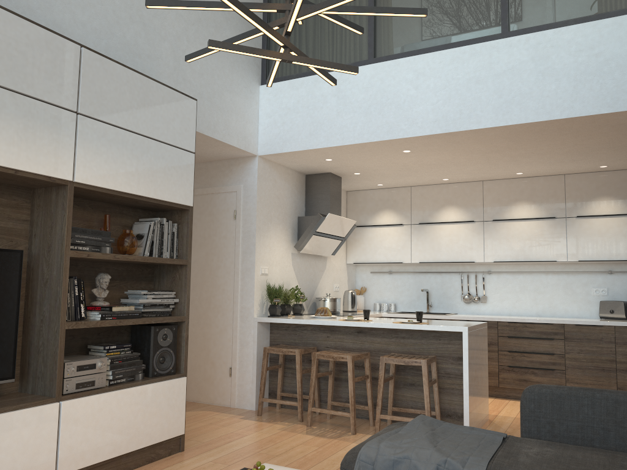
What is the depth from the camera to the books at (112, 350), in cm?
343.8
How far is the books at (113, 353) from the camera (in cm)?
343.6
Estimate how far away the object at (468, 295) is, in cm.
649.3
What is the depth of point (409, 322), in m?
4.519
